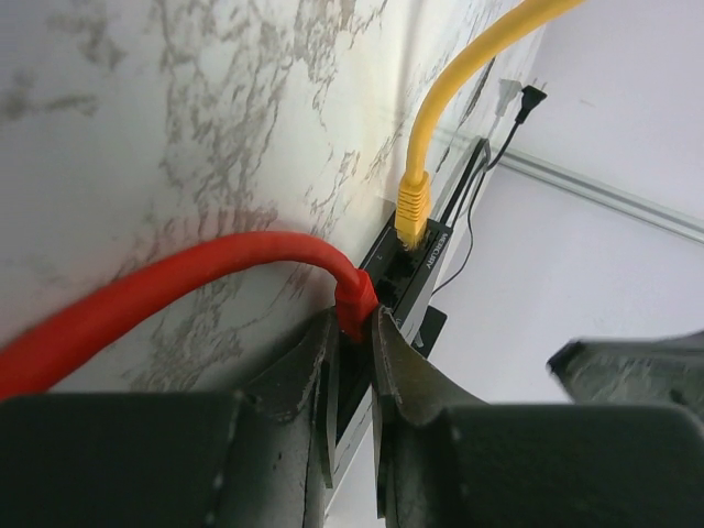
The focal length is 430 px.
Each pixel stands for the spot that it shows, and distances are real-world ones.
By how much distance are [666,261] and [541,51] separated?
17.31 inches

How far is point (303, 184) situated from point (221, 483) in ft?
0.221

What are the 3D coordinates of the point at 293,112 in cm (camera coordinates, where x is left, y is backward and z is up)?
(1.1, -7.5, 2.7)

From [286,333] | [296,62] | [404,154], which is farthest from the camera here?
[404,154]

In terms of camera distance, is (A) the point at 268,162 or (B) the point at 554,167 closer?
(A) the point at 268,162

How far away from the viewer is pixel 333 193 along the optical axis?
0.110 meters

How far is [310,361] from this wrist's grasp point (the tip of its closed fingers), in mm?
53

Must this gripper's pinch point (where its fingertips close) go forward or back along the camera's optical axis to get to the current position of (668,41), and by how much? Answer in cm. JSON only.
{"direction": "forward", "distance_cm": 28.5}

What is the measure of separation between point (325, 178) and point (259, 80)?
3.9 cm

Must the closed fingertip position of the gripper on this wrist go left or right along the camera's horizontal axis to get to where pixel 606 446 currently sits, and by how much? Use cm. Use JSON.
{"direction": "right", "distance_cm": 2.0}

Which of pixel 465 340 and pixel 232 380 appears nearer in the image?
pixel 232 380

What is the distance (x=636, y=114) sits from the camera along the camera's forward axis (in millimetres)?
550

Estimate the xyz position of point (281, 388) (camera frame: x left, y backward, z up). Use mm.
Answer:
(15, -82, -23)

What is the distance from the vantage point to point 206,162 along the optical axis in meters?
0.060

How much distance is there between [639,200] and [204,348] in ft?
2.732

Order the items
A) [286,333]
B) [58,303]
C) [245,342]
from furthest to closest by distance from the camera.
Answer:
[286,333]
[245,342]
[58,303]

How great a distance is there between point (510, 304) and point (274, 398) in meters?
0.745

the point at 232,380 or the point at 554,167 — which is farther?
the point at 554,167

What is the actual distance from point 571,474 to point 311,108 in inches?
2.79

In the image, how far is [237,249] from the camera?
0.072m

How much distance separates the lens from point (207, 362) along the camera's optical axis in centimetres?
8.7

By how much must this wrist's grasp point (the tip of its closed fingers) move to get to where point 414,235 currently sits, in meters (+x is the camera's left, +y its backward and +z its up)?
(-0.023, -0.013, 0.030)

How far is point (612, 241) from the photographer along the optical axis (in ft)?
2.449

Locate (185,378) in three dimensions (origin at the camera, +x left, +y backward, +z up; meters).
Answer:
(0.033, -0.082, -0.022)

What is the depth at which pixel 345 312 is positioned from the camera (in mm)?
132

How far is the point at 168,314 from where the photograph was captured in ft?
0.223

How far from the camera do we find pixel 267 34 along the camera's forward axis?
60 millimetres
